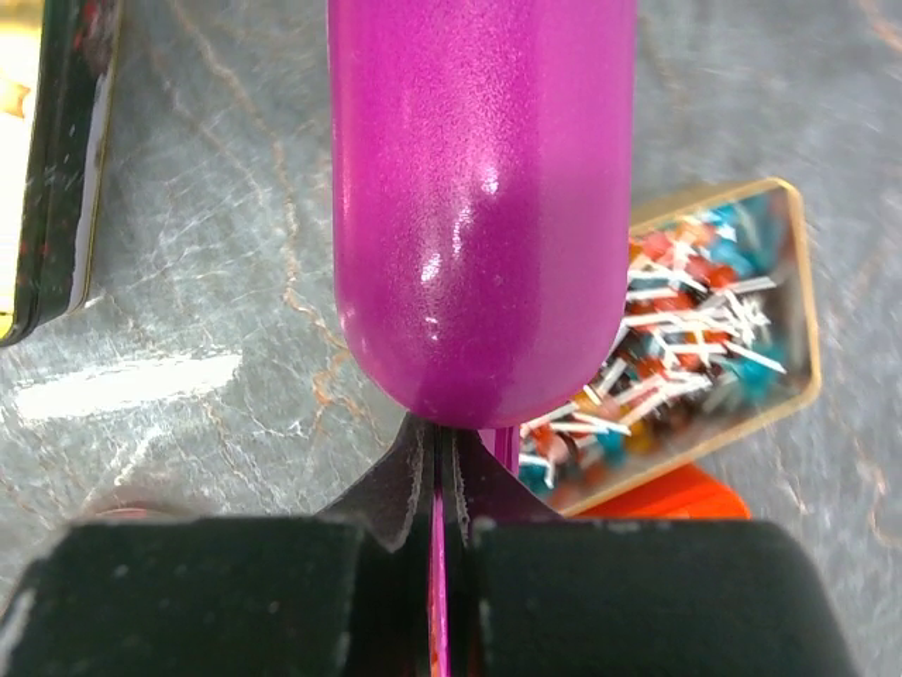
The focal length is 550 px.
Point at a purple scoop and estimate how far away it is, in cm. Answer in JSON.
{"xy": [484, 112], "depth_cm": 8.2}
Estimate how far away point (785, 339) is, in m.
0.292
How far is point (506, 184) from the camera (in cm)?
8.4
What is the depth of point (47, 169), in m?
0.178
